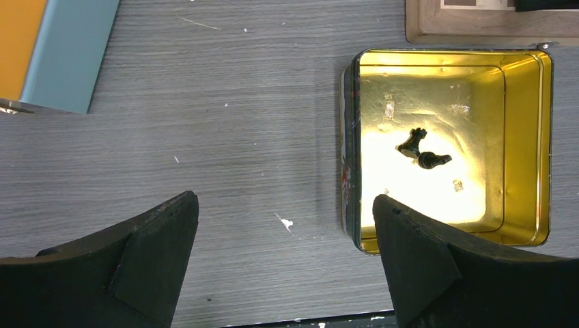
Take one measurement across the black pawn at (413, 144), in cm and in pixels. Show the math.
Physical size ~ 3.0 cm
Edges: (404, 155), (426, 131)
Size in the image = sqrt((426 - 404)**2 + (155 - 131)**2) = 33 px
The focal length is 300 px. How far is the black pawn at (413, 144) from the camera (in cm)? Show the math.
Depth = focal length * physical size / size in the image = 300 * 3.0 / 33 = 27.3 cm
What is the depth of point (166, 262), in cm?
11.0
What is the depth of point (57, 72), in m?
0.21
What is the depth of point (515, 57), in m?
0.26
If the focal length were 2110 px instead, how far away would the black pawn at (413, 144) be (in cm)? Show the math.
Depth = focal length * physical size / size in the image = 2110 * 3.0 / 33 = 191.8 cm
